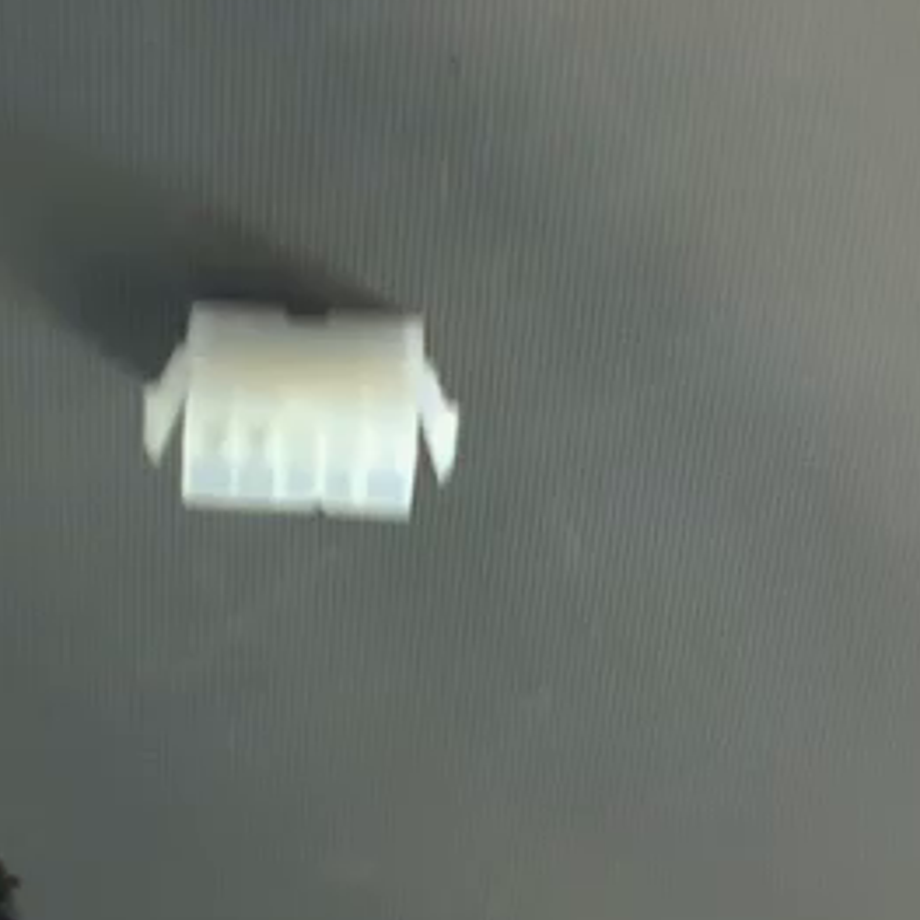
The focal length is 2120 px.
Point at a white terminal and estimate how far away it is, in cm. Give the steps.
Pixel: (309, 414)
Opposite edges: (144, 402), (455, 421)
Apparent span = sqrt((455 - 144)^2 + (421 - 402)^2) = 312 px
Actual span ≈ 3.1 cm
Depth = focal length * actual span / apparent span = 2120 * 3.1 / 312 = 21.1 cm
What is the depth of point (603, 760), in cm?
24.6
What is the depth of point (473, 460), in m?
0.228
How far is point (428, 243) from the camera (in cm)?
21.7
